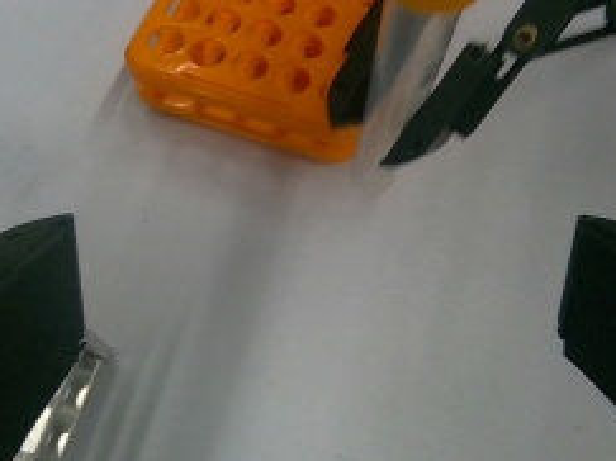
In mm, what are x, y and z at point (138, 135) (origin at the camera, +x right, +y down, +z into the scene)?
(-95, -53, 299)

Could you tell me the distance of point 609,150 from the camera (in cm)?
32.7

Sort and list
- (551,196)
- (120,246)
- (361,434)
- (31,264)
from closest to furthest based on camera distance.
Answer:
(31,264), (361,434), (120,246), (551,196)

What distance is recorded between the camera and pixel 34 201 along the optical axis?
27.8 centimetres

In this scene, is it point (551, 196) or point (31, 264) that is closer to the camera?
point (31, 264)

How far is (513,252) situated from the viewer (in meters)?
0.295

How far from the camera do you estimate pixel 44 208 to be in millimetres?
277

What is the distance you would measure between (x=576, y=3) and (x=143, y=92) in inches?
8.64

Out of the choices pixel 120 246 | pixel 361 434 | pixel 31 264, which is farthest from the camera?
pixel 120 246

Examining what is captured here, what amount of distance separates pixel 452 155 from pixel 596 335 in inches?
9.28

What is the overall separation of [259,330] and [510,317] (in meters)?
0.124

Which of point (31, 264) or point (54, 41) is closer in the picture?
point (31, 264)

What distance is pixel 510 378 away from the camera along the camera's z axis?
269 millimetres

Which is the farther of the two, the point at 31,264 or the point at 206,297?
the point at 206,297

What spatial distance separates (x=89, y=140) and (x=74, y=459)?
0.162 meters

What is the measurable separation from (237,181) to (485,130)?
0.147m

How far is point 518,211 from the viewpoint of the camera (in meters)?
0.305

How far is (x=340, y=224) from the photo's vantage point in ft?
0.955

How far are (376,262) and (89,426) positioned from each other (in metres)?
0.155

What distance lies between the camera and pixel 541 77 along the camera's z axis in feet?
1.125

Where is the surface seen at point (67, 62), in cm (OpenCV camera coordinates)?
(-14.4, -10.0, 31.4)

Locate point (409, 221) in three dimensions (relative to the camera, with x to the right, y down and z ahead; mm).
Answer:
(53, -5, 296)

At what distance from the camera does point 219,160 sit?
29.8 centimetres
